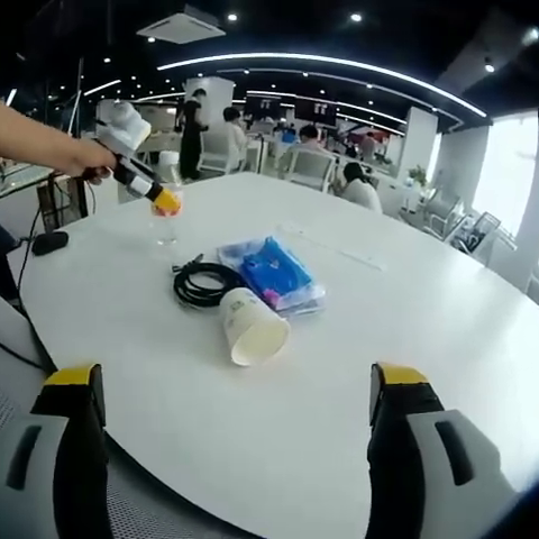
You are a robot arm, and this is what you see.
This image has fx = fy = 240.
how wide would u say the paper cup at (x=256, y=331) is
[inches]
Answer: 2.6 in.
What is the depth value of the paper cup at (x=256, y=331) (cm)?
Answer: 24.9 cm.
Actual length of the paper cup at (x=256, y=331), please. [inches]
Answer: 3.6 in.
